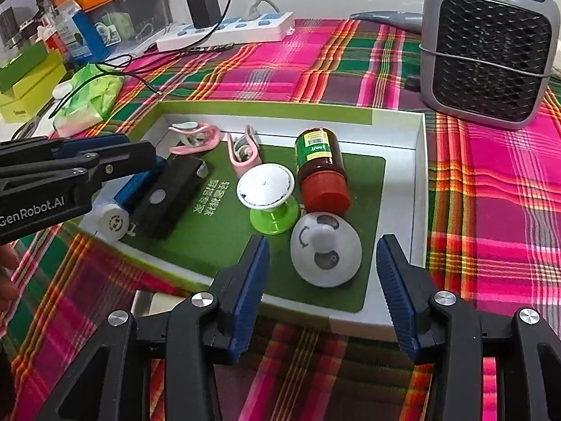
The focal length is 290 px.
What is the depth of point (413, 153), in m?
0.216
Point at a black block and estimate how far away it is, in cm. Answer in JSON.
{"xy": [169, 197], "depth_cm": 17.9}
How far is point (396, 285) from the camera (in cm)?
8.7
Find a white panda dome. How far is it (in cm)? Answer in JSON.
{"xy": [324, 250], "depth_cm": 14.7}
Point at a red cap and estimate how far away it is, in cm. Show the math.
Pixel: (326, 193)
Edges: (301, 193), (348, 193)
Apparent size = 348 - 301 = 47 px
Physical size: about 2.7 cm
Distance = focal length * physical size / apparent size = 290 * 2.7 / 47 = 16.7 cm
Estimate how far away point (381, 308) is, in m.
0.141
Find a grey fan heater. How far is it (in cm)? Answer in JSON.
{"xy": [489, 49], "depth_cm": 18.4}
